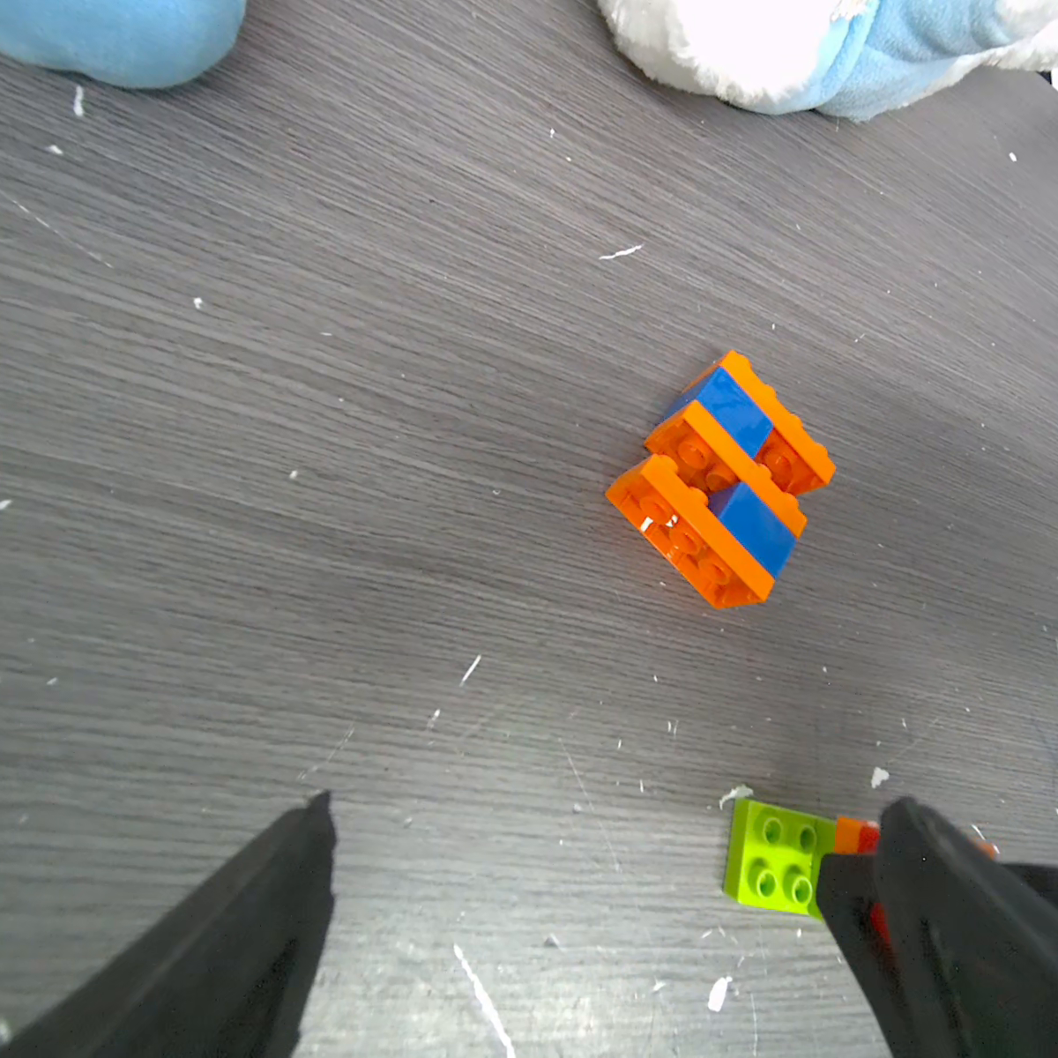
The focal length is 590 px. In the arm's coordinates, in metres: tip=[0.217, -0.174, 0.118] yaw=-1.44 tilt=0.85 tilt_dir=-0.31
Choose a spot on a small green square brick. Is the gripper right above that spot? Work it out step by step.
Small green square brick: at (778, 843)
Going straight down, the gripper lands at: (446, 772)
Offset right in the picture ~ 0.118 m
Offset up in the picture ~ -0.028 m
Picture right, in the arm's axes = (cos(yaw), sin(yaw)) = (cos(-1.44), sin(-1.44)) = (0.130, -0.991)
Picture up, in the arm's axes = (-sin(yaw), cos(yaw)) = (0.991, 0.130)
Move = offset right * picture right + offset up * picture up = 0.118 * (0.130, -0.991) + (-0.028) * (0.991, 0.130) = (-0.012, -0.121) m
Target = tip + move = (0.217, -0.174) + (-0.012, -0.121) = (0.205, -0.295) m
Distance to move = sqrt((-0.012)**2 + (-0.121)**2) = 0.122 m
Lined up (within 0.02 m)? 0.122 >= 0.02, so no
